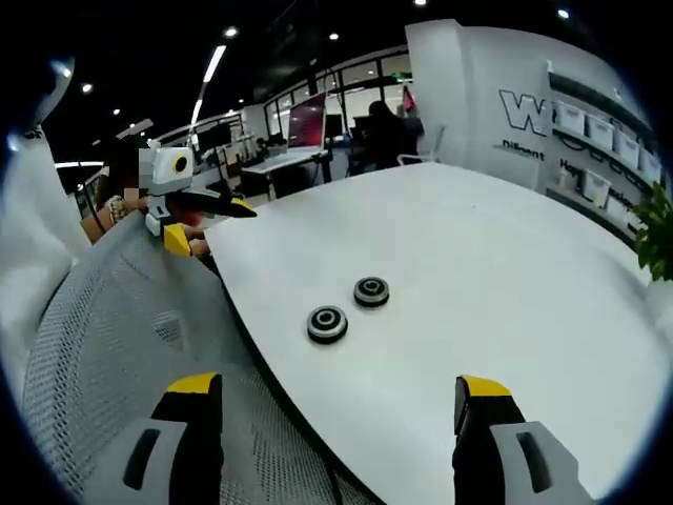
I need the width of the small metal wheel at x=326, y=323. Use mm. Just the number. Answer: 41
